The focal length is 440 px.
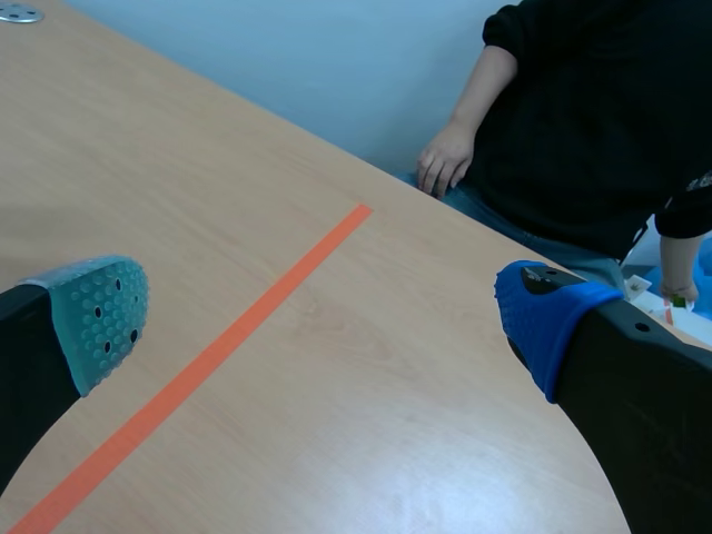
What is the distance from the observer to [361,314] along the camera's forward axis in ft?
1.487

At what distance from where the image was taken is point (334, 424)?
0.364 meters

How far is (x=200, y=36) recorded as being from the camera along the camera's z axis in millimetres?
921

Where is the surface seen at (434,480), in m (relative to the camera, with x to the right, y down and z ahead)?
(0.058, 0.176, 0.353)

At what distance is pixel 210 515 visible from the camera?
296mm

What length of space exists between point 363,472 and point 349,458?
0.048 ft

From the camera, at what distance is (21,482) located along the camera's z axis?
28.2 cm

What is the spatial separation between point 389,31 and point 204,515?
96.9cm

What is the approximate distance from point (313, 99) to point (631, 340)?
1097 millimetres

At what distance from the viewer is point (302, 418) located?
0.360 metres

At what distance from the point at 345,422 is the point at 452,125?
0.645 metres

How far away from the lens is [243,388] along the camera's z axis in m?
0.365

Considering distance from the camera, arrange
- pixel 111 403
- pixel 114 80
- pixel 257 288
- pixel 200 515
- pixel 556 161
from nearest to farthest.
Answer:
pixel 200 515 < pixel 111 403 < pixel 257 288 < pixel 114 80 < pixel 556 161

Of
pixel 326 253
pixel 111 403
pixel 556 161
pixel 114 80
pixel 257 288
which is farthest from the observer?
pixel 556 161

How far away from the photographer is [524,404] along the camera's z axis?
1.406ft

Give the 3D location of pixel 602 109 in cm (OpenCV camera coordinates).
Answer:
(38.6, -25.0, 69.5)

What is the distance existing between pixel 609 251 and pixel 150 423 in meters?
0.846

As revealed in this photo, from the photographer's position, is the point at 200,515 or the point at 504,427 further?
the point at 504,427

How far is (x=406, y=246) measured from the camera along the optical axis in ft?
1.790

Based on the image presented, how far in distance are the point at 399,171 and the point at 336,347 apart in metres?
0.876

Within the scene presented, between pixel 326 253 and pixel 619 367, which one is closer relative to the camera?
pixel 619 367

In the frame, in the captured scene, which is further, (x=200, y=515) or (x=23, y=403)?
(x=200, y=515)

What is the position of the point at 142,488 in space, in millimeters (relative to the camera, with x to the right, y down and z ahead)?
(-152, 155, 296)
